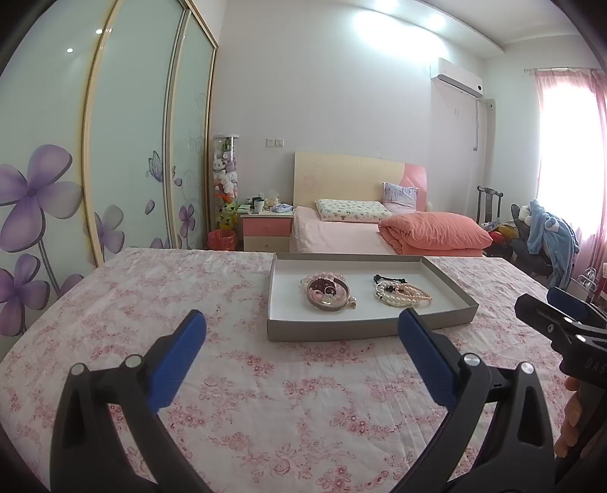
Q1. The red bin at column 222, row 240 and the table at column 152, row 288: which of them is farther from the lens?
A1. the red bin

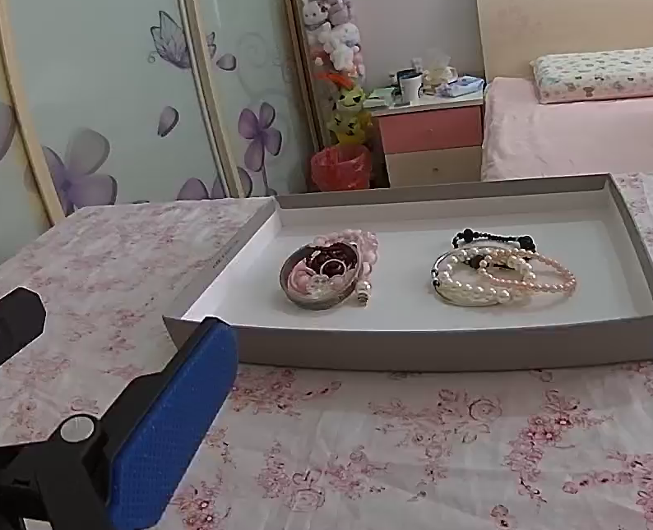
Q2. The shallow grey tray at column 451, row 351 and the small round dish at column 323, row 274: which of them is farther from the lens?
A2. the small round dish

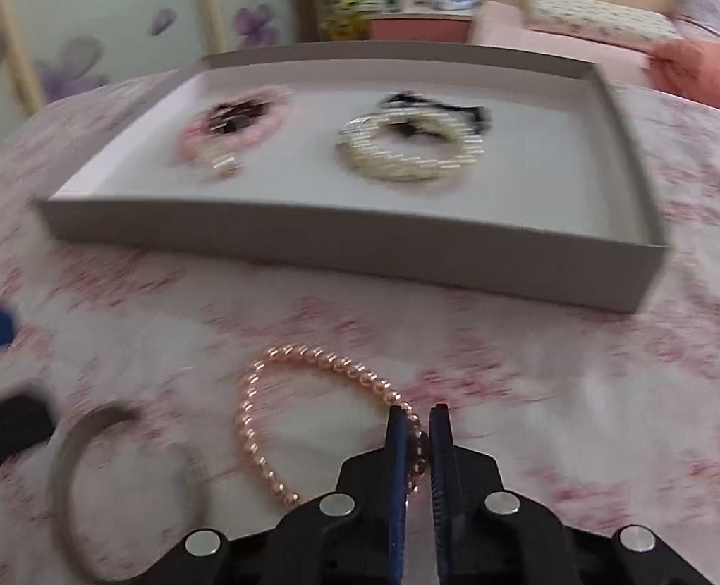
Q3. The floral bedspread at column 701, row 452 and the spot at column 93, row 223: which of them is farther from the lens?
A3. the spot at column 93, row 223

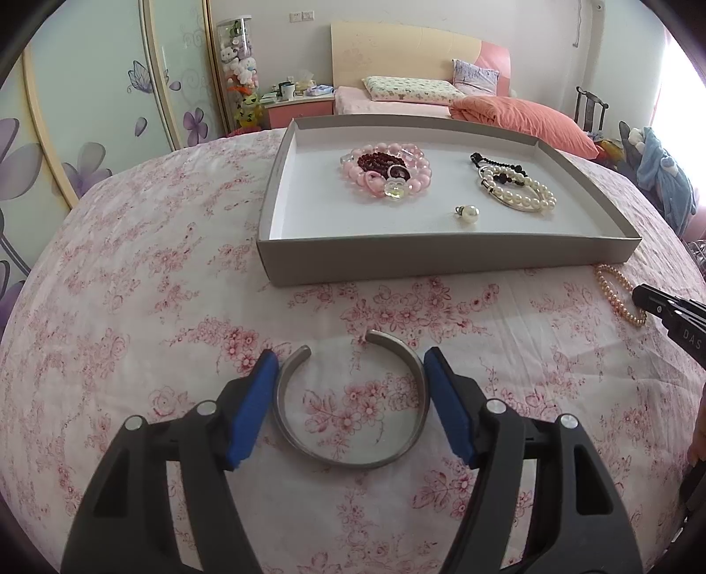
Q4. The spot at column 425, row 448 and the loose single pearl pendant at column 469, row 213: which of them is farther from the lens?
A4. the loose single pearl pendant at column 469, row 213

